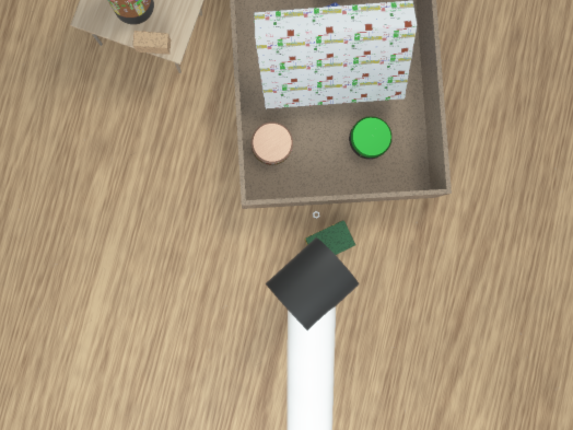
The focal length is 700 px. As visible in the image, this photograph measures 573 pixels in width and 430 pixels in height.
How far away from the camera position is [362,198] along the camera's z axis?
1322 millimetres

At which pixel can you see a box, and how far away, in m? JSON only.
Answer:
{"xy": [151, 42], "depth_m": 1.243}

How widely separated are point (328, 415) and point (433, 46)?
0.81m

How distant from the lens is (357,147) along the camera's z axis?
55.41 inches

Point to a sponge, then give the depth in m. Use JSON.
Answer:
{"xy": [335, 237], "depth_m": 1.401}

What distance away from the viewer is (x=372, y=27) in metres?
1.19

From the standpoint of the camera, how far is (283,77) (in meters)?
1.30

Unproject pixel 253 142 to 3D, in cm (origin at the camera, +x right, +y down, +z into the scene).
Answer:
(-6.7, -14.5, 139.7)

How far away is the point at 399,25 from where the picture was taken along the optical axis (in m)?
1.19

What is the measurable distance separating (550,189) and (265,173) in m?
0.60

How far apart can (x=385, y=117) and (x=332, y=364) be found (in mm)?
753

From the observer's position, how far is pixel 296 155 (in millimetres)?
1436

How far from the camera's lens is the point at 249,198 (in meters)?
1.43

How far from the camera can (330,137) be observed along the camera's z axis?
1.44 metres

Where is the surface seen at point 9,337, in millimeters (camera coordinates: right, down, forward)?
(-552, 243, 1393)

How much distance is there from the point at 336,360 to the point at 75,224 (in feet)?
1.95
